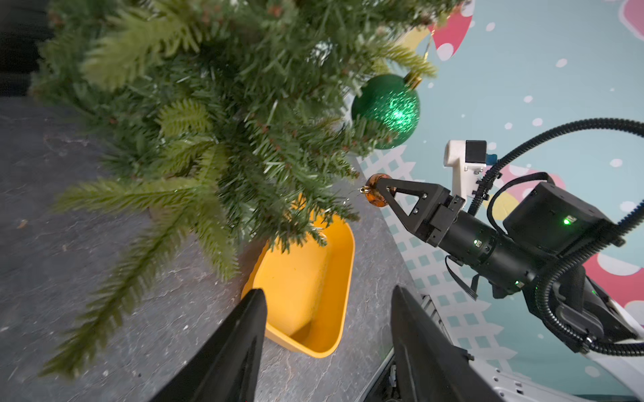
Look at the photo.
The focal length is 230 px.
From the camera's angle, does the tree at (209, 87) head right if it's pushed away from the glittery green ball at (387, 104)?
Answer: no
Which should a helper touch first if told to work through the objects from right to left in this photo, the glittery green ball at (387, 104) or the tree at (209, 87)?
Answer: the glittery green ball
